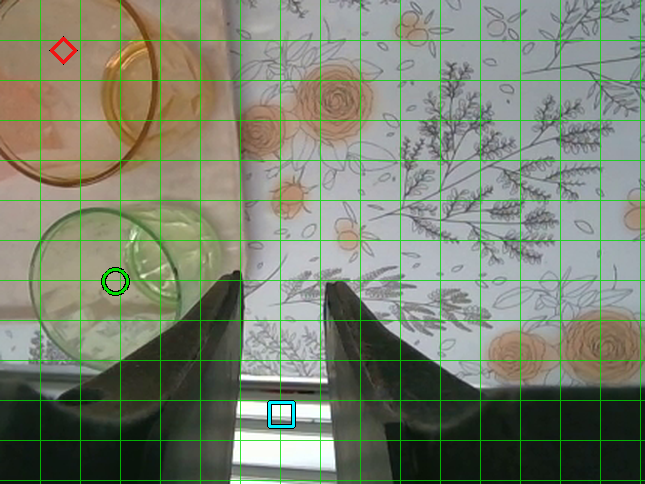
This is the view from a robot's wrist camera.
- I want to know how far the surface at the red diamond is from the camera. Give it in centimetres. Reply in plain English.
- The surface at the red diamond lies at roughly 28.6 centimetres from the camera.
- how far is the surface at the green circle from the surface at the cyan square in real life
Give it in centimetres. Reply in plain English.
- Measured point to point, the surface at the cyan square and the surface at the green circle are 12.0 centimetres apart.
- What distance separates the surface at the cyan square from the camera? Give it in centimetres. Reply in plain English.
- The distance between the lens and the surface at the cyan square is 33.8 centimetres.
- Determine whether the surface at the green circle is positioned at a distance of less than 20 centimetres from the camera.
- No.
